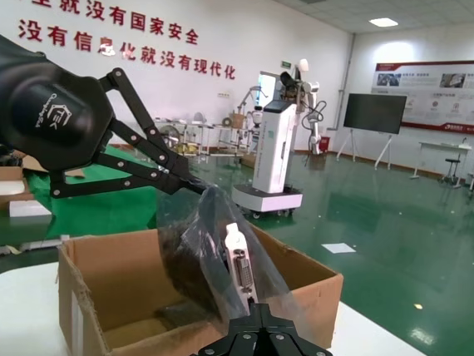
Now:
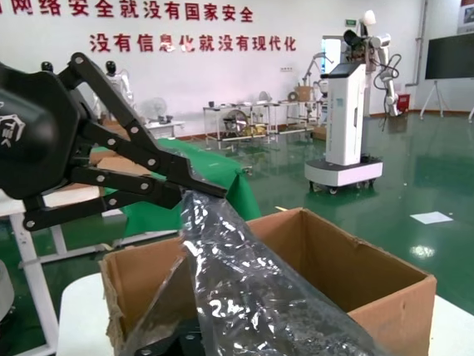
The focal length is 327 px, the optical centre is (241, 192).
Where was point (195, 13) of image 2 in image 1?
[140, 24]
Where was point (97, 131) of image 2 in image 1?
[122, 127]
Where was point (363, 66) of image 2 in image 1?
[294, 106]
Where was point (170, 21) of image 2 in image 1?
[114, 25]
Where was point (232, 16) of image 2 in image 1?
[178, 35]
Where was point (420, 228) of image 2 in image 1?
[329, 256]
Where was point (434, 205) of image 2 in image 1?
[341, 238]
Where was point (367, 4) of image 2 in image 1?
[302, 52]
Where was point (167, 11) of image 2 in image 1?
[112, 15]
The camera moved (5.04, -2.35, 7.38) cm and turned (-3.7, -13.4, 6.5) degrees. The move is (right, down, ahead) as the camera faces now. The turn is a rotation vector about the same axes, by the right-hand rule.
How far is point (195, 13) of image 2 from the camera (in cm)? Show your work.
Match in image 1: (140, 24)
Lens distortion: small
With the camera's turn undone = (140, 24) rotated by (3.7, 13.4, -6.5) degrees = (198, 14)
Parallax in x = 198 - 195 = 3 px, too small to triangulate
Depth ≈ 579.4 cm
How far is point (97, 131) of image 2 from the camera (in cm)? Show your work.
Match in image 1: (122, 127)
Lens distortion: small
With the camera's turn undone = (122, 127) rotated by (3.7, 13.4, -6.5) degrees = (195, 118)
Parallax in x = 195 - 97 = 98 px
Pixels from centre = 195 - 241 = -46 px
Depth = (focal length × move right - pixels from centre × move ahead) / parallax = (327 × 5.04 - (-46) × 7.38) / 98 = (1648.08 - (-339.48)) / 98 = 1987.56 / 98 = 20.3 cm
